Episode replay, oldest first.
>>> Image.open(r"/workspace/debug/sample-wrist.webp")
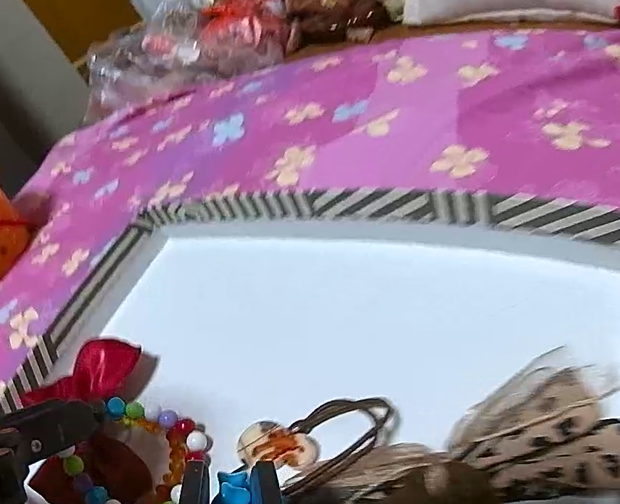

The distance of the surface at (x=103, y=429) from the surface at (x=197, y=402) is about 0.05 m.
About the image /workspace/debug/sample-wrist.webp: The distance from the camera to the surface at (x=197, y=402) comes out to 0.21 m.
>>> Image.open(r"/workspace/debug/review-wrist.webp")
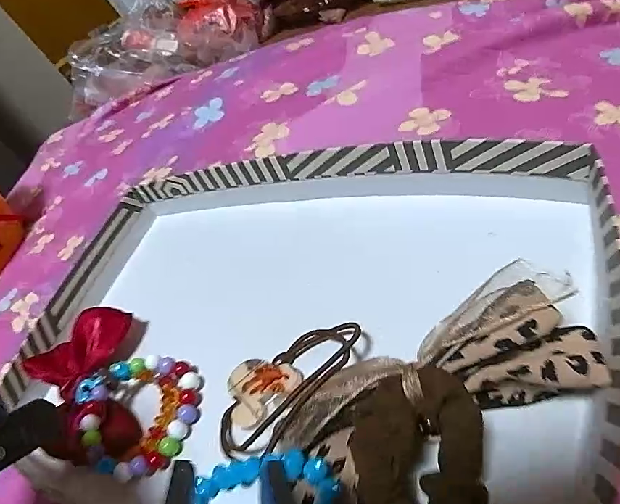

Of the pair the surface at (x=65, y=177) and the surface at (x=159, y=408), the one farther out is the surface at (x=65, y=177).
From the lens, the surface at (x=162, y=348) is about 0.25 m away.
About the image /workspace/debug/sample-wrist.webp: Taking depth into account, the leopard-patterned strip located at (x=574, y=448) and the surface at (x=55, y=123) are 1.72 m apart.
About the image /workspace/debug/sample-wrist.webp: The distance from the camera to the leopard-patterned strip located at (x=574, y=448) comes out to 0.12 m.
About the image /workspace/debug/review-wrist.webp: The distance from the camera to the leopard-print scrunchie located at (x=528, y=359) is 0.14 m.
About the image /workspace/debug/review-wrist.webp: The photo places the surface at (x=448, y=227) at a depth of 0.23 m.
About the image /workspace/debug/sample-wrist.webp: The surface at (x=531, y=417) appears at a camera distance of 0.13 m.
